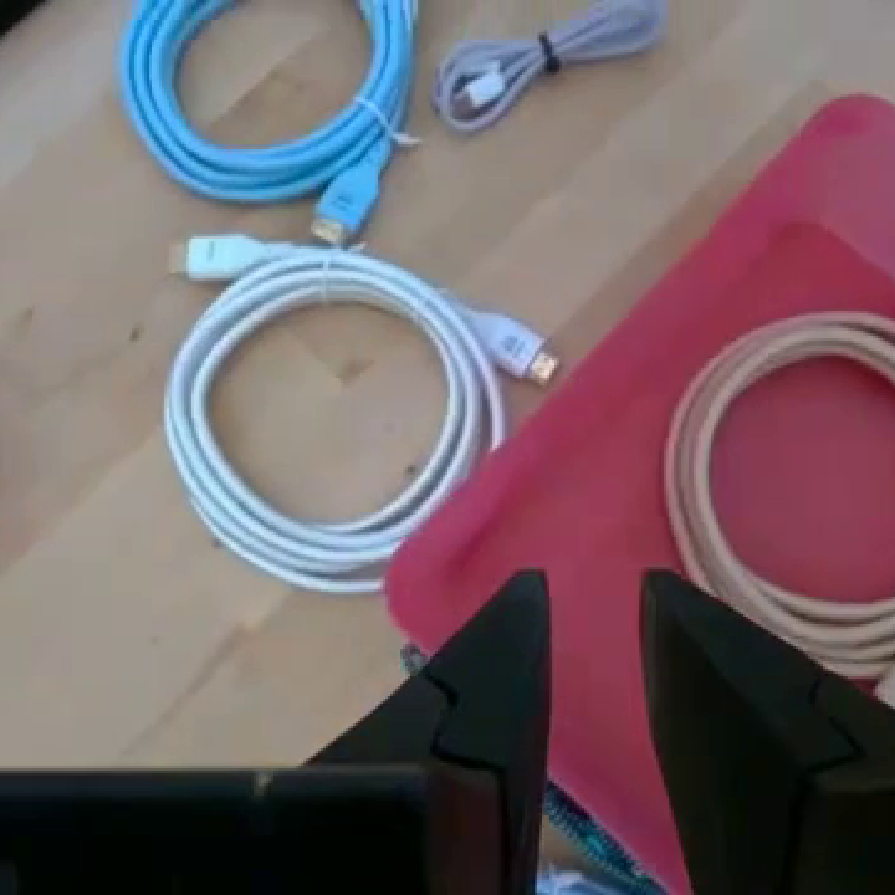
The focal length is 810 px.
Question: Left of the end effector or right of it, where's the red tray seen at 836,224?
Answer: Right.

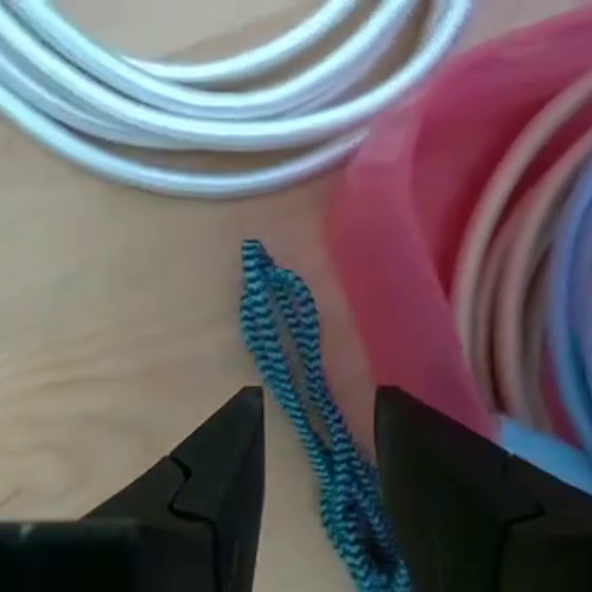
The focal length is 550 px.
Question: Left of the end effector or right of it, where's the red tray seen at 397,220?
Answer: Right.

